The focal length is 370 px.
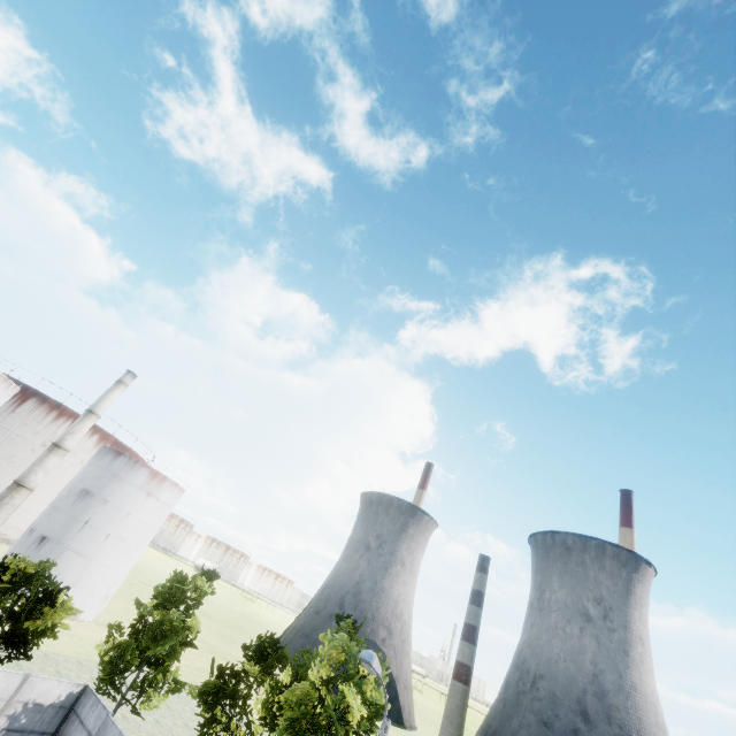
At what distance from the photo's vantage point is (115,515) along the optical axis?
45.6 meters

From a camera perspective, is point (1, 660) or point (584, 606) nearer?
point (1, 660)

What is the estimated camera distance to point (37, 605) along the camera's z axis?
62.5ft

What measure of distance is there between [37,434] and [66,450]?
3780 centimetres

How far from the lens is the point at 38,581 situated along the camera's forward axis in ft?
67.6

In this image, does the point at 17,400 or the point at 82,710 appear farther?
the point at 17,400

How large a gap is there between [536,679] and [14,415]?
105944 millimetres

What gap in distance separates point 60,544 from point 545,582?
84467 mm

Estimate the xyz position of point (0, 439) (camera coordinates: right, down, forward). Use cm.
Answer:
(-6534, 1278, 6544)

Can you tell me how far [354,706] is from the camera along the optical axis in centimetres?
1380

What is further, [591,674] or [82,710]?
[591,674]

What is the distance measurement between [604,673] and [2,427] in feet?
374

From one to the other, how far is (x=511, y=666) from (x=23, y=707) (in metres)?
84.6

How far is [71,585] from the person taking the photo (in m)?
41.7

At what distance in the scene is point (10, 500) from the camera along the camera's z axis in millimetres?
38125

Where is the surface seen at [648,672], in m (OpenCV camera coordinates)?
(49.41, 53.67, 64.94)

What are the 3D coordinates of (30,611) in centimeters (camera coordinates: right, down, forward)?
(-1763, 1270, 1922)

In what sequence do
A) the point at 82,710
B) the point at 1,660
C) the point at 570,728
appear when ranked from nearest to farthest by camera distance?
the point at 82,710
the point at 1,660
the point at 570,728

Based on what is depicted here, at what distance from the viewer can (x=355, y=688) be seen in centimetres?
1505

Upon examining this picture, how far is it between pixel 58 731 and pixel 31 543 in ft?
114

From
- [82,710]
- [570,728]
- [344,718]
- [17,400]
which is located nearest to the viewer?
[344,718]

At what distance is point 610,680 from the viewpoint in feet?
204

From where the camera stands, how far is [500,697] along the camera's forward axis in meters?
69.4
